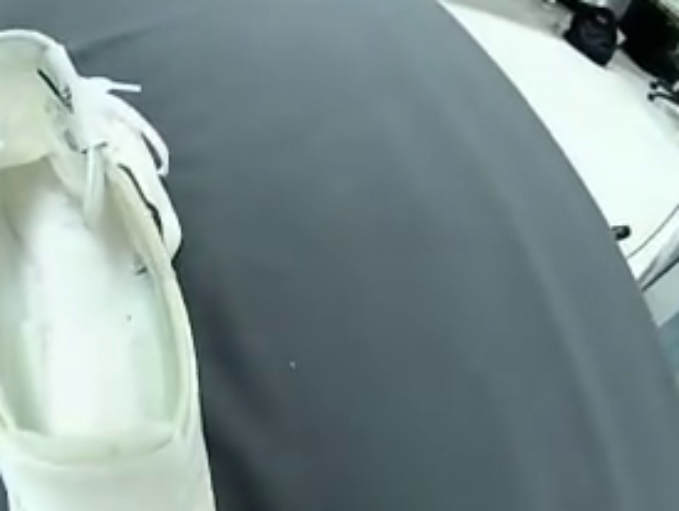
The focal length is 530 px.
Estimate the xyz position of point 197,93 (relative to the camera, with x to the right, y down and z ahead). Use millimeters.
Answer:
(-98, -126, 375)

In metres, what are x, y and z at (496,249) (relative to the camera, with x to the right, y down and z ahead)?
(0.115, -0.009, 0.371)

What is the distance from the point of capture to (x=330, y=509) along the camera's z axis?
0.743 feet

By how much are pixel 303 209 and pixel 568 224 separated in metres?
0.245

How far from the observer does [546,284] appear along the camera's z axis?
1.218 ft

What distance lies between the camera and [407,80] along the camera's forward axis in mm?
474

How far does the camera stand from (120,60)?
380 mm

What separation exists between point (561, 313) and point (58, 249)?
1.072 feet

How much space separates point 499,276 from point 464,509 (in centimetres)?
16.2

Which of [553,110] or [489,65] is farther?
[553,110]

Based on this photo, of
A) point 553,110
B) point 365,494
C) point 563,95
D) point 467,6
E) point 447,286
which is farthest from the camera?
point 467,6

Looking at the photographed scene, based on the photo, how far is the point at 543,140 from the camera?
1.648ft

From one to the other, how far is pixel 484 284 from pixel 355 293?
0.324 feet

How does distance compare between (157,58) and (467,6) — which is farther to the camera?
(467,6)

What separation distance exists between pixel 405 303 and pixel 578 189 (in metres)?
0.272

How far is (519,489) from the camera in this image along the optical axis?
0.268m

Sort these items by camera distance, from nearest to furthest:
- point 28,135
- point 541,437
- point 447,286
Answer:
point 28,135
point 541,437
point 447,286

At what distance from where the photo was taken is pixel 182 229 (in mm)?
294

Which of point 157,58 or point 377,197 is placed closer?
point 377,197

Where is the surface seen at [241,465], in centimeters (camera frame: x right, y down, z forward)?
(-4.3, 9.6, 22.5)

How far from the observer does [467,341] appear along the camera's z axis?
0.313 m

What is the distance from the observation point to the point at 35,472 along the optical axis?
0.109 metres

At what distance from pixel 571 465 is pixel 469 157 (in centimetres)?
24.6
